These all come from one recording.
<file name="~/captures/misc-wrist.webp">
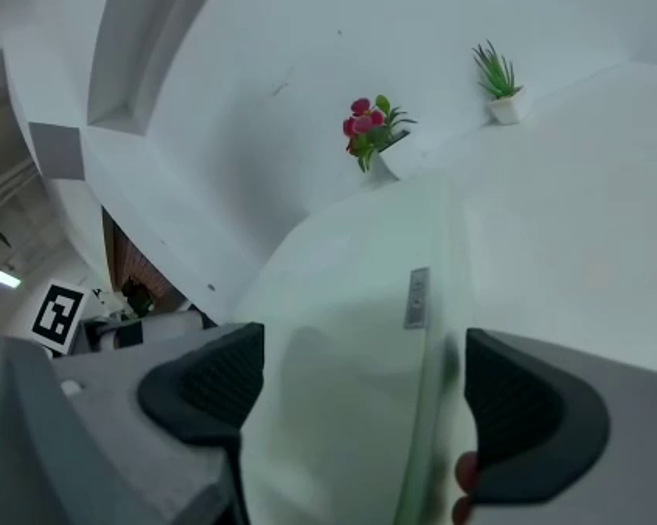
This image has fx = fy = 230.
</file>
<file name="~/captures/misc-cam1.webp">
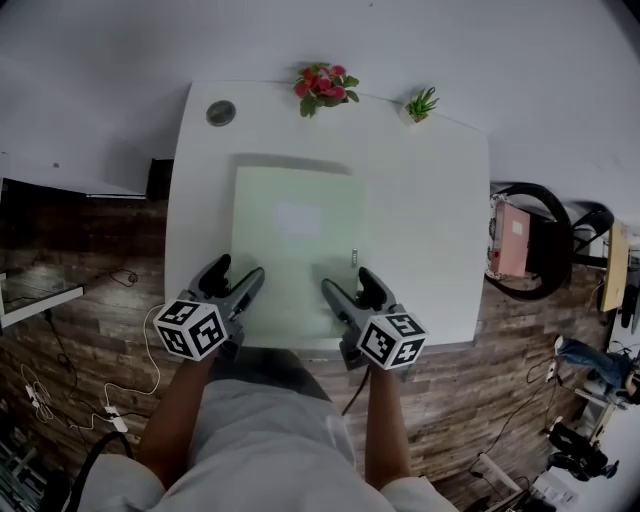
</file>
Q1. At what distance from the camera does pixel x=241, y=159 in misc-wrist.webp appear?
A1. 0.597 m

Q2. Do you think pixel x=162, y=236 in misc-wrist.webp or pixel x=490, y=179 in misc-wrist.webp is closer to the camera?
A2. pixel x=490, y=179 in misc-wrist.webp

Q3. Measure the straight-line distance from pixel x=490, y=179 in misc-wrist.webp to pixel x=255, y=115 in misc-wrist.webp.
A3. 0.518 m

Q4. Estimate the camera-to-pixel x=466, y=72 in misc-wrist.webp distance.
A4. 0.263 m

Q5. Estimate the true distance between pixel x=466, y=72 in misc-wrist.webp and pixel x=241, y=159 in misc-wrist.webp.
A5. 0.580 m

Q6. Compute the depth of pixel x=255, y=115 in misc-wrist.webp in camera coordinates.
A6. 0.484 m

